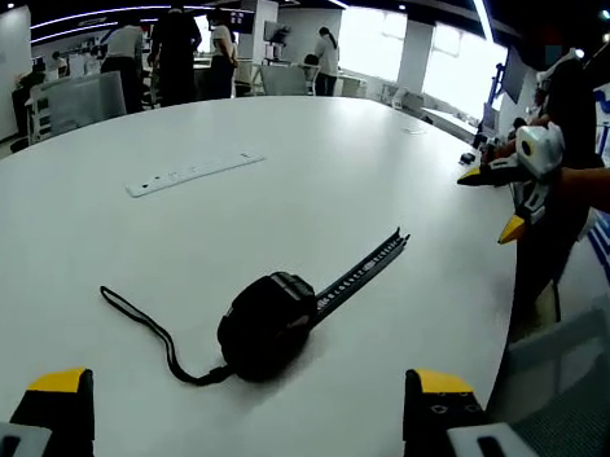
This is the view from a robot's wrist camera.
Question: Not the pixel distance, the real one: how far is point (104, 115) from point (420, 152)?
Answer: The straight-line distance between point (104, 115) and point (420, 152) is 181.1 cm.

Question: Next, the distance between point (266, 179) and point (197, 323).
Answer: Measured in 3D, the distance from point (266, 179) to point (197, 323) is 30.9 cm.

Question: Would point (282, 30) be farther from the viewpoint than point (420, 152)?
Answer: Yes

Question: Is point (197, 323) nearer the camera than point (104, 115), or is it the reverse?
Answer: Out of point (197, 323) and point (104, 115), closest to the camera is point (197, 323).

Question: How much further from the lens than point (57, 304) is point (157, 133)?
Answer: In this image, point (157, 133) is behind point (57, 304) by roughly 41.2 cm.

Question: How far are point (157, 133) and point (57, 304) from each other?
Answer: Point (57, 304) lies at a distance from point (157, 133) of about 54.3 cm.

